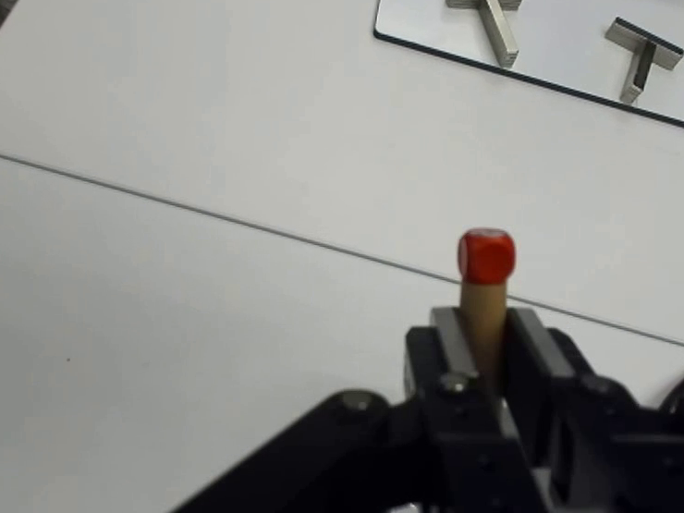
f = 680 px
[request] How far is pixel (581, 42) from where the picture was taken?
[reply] Roughly 50.7 cm.
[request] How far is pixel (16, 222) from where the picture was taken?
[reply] Roughly 35.5 cm.
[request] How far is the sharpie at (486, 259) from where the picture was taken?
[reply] Roughly 15.8 cm.
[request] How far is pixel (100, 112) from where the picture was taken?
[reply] Roughly 39.3 cm.
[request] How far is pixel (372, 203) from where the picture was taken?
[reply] Roughly 40.2 cm.
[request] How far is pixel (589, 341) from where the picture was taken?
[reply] Roughly 38.7 cm.
